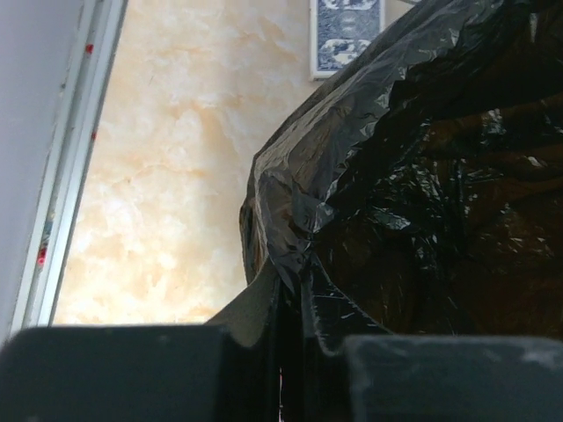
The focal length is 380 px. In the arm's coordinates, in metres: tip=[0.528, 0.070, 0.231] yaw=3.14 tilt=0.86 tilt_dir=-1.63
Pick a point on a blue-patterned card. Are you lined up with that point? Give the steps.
Blue-patterned card: at (346, 19)
Spot straight below the gripper: (279, 230)
Gap right in the image ~ 0.057 m
Gap up in the image ~ 0.184 m
Image right, in the arm's axes = (cos(yaw), sin(yaw)) = (cos(3.14), sin(3.14)) = (-1.000, 0.002)
Image up, in the arm's axes = (-sin(yaw), cos(yaw)) = (-0.002, -1.000)
Move = gap right * image right + gap up * image up = 0.057 * (-1.000, 0.002) + 0.184 * (-0.002, -1.000) = (-0.057, -0.184) m
New position = tip + move = (0.528, 0.070) + (-0.057, -0.184) = (0.471, -0.114) m
Length of the move = sqrt((-0.057)**2 + (-0.184)**2) = 0.193 m
Lined up (within 0.02 m)? 0.193 >= 0.02, so no
